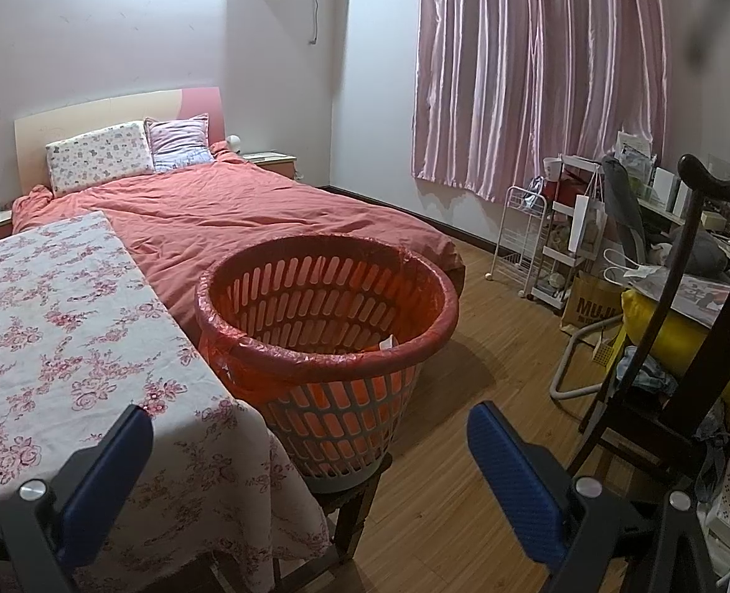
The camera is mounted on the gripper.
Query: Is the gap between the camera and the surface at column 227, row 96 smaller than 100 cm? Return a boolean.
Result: false
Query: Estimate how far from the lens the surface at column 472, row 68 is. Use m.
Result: I'd estimate 2.195 m.
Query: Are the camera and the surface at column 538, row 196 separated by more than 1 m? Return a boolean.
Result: true
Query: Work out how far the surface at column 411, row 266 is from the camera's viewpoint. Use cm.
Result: About 48.2 cm.
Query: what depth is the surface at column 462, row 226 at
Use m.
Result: Looks like 2.718 m.
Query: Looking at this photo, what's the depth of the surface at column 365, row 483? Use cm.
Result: The depth is 49.4 cm.
